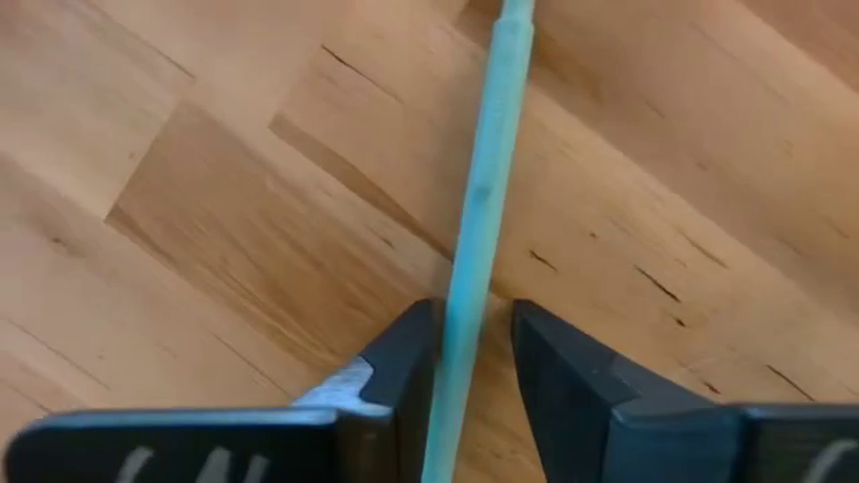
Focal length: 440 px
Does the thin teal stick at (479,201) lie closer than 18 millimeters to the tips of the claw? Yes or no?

No.

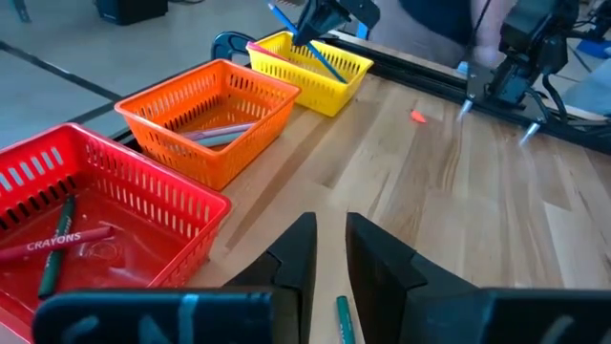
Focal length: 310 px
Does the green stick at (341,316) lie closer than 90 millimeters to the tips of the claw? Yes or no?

No.

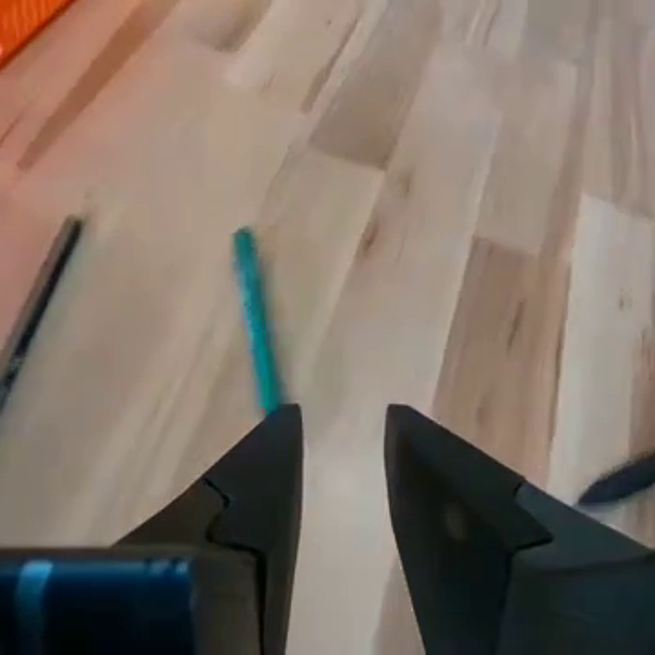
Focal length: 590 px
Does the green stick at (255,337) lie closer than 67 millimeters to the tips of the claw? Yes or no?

No.

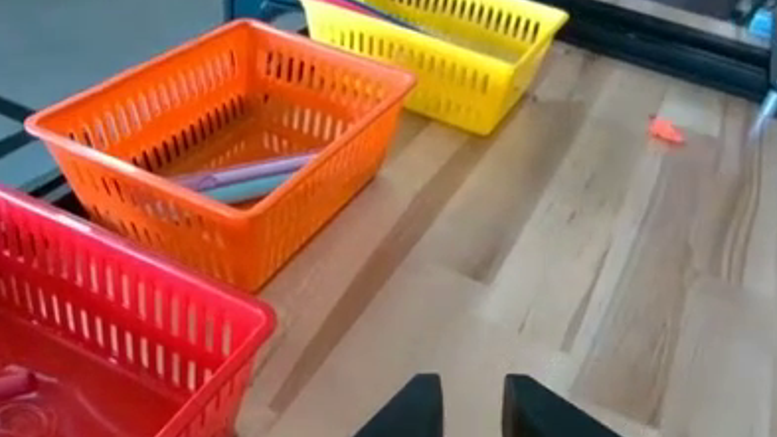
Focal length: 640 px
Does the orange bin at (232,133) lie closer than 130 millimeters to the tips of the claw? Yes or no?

No.

